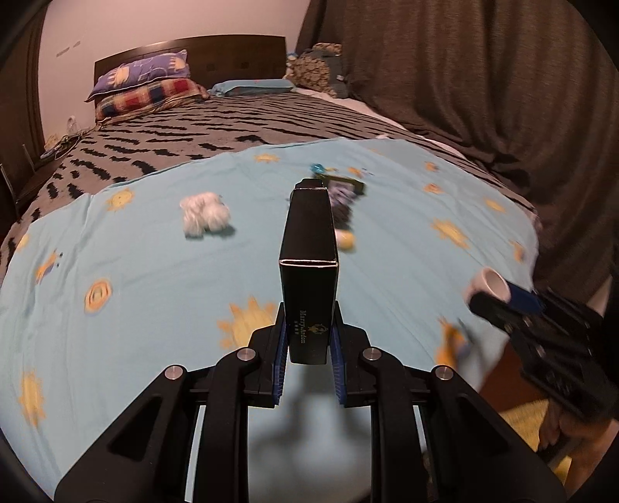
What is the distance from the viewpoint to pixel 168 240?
0.26 m

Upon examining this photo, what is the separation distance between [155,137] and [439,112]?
3.976 feet

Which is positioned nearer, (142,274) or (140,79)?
(142,274)

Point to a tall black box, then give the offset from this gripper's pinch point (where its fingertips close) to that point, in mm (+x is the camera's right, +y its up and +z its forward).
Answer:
[310,264], offset (0, 30, -49)

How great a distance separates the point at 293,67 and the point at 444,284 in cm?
196.0

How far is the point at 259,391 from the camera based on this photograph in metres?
0.06

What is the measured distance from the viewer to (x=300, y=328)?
4.03 inches

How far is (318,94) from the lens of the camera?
1398mm

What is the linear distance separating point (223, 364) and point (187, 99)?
1.45m

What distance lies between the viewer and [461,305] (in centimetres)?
21.7

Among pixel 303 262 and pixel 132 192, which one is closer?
pixel 303 262

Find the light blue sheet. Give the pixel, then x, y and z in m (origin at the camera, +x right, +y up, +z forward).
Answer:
(135, 271), at (-0.197, -0.025, 0.216)

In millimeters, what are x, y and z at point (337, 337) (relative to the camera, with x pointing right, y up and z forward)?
(11, -36, 93)

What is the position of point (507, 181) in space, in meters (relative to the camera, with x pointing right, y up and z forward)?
(0.913, 0.314, 0.784)

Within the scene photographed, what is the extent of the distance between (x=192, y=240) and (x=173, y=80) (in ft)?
4.27

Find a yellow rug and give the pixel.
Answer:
(529, 421)

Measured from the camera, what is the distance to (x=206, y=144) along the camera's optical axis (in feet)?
1.69

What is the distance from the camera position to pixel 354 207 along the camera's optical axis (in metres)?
0.34

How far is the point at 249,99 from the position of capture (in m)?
1.11

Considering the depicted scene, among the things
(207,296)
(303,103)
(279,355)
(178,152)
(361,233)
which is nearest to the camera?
(279,355)
